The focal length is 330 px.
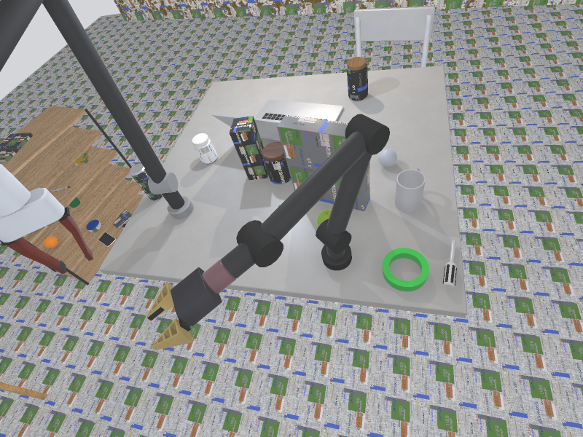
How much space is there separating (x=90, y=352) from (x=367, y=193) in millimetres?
1785

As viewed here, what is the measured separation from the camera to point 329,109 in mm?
1266

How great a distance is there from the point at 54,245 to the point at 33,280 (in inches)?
22.79

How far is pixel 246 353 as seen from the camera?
1.657 metres

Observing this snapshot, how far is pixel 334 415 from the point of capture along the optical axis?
1423mm

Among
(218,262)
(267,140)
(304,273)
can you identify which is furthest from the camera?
(267,140)

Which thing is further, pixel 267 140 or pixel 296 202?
pixel 267 140

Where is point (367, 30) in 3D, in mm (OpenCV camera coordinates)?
(434, -1073, 1895)

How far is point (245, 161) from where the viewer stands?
1063mm

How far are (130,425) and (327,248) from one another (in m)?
1.431

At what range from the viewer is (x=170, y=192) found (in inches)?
39.71

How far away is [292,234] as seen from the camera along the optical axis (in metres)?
0.956

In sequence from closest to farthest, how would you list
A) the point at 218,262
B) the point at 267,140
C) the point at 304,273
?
1. the point at 218,262
2. the point at 304,273
3. the point at 267,140

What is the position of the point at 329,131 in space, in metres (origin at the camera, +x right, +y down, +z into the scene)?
(0.089, -0.207, 0.791)

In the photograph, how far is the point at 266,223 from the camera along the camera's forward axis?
585 mm

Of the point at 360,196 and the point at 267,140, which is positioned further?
the point at 267,140

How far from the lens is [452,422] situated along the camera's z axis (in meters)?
1.329

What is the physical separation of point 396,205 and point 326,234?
276mm

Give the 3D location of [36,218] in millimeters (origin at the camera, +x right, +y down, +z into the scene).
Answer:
(-417, 1, 544)

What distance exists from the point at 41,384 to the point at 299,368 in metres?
1.392

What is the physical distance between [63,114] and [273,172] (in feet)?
5.178

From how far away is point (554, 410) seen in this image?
1.291 m
